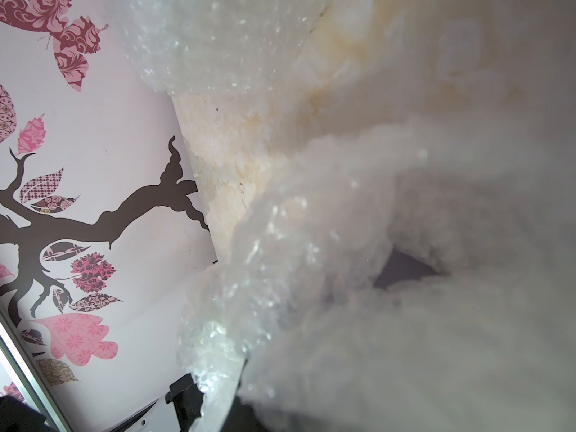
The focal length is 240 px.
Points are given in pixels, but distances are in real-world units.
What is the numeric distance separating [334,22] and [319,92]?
0.106 ft

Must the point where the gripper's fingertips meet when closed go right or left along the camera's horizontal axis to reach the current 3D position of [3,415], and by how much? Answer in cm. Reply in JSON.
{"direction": "left", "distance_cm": 14.8}

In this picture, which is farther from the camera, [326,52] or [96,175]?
[96,175]

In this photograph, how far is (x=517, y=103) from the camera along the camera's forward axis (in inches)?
3.15

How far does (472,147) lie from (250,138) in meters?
0.186

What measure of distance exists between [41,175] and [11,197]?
61 millimetres

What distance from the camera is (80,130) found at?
46.0 cm

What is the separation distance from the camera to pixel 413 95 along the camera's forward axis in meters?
0.103

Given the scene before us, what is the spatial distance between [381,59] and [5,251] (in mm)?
681

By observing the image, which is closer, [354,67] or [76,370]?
[354,67]

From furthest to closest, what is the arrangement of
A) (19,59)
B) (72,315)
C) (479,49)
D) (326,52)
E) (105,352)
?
(105,352)
(72,315)
(19,59)
(326,52)
(479,49)

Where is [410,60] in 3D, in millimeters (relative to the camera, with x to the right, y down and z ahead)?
(48, -58, 100)

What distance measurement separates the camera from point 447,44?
0.291 ft

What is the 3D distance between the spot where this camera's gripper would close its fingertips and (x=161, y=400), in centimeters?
38.2

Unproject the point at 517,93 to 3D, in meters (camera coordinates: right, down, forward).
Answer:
(0.070, -0.035, 0.079)

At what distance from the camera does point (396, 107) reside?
11.0 cm

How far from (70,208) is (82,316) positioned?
0.229 metres

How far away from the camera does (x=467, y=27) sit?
0.083 m

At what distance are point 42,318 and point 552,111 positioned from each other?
0.749 metres

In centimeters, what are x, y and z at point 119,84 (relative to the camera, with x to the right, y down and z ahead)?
(-36.4, -26.4, 48.3)

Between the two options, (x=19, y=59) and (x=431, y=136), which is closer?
(x=431, y=136)

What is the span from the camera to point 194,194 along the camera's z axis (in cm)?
60.5

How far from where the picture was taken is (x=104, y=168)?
19.36 inches

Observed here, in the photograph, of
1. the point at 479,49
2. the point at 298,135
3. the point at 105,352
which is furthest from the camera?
the point at 105,352

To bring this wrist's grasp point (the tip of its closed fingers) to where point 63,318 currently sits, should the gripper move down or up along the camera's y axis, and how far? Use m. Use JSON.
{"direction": "down", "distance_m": 0.160}

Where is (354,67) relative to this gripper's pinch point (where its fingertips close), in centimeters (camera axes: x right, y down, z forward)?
(4.0, -11.6, 2.4)

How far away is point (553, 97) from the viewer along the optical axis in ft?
0.242
